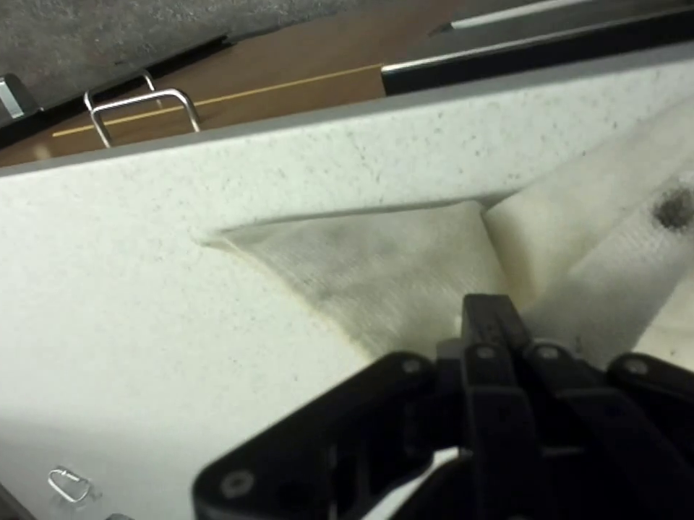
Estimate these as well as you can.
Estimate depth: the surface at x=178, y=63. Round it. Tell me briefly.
0.94m or so.
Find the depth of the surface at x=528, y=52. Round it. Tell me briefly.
Approximately 0.27m.
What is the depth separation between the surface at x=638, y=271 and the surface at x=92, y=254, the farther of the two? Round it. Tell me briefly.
Estimated 0.22m.
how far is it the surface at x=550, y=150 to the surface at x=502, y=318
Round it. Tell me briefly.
approx 0.11m
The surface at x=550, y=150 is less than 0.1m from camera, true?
Nope
